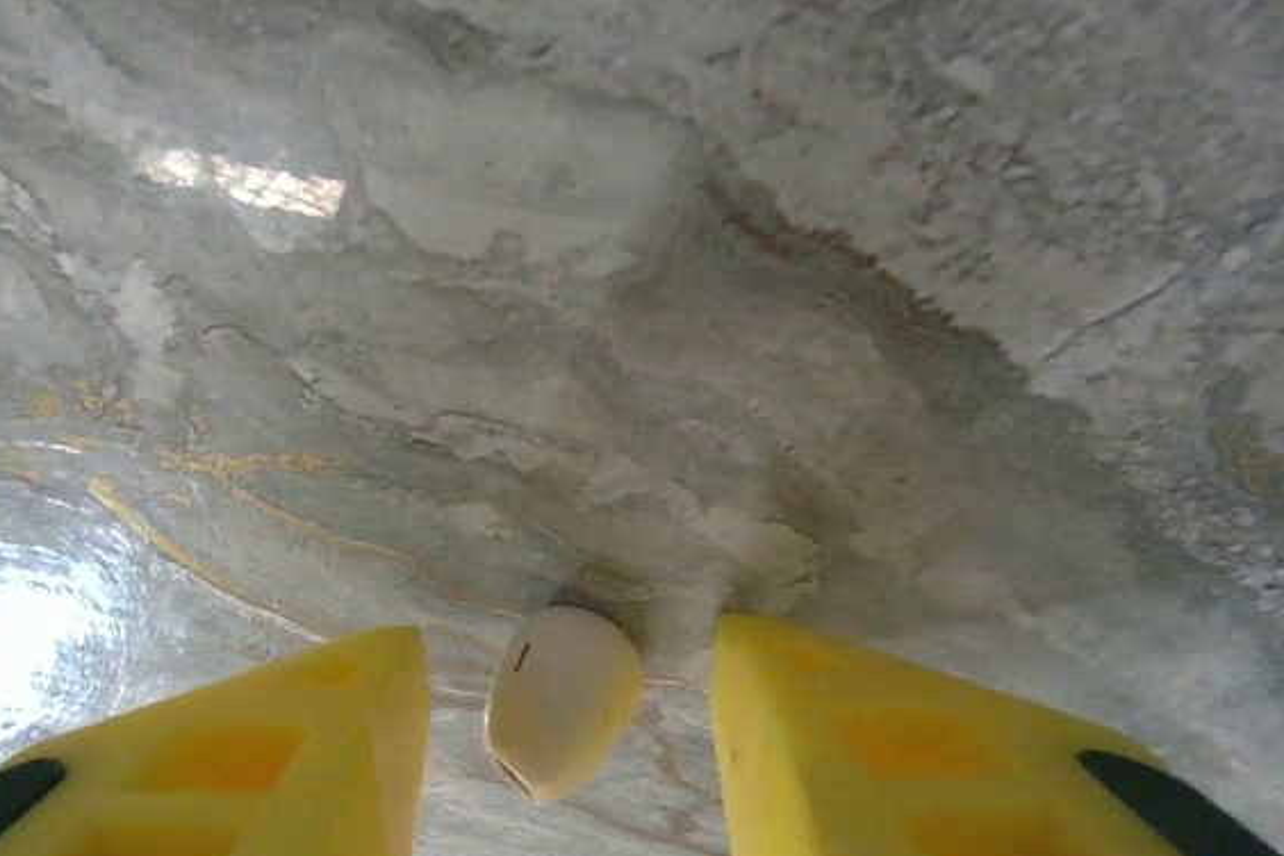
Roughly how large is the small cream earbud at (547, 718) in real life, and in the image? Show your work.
Actual span ≈ 1.8 cm
Endpoints: (512, 780), (605, 620)
Apparent span = √((605 − 512)² + (780 − 620)²) = 185 px
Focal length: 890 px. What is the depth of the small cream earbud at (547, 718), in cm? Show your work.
Distance from the camera = focal length × actual span / apparent span = 890 × 1.8 / 185 = 8.7 cm
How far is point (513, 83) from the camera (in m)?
0.060
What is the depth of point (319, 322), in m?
0.076
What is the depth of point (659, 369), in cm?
7.3
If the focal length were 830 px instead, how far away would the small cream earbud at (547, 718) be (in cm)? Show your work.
Distance from the camera = focal length × actual span / apparent span = 830 × 1.8 / 185 = 8.1 cm
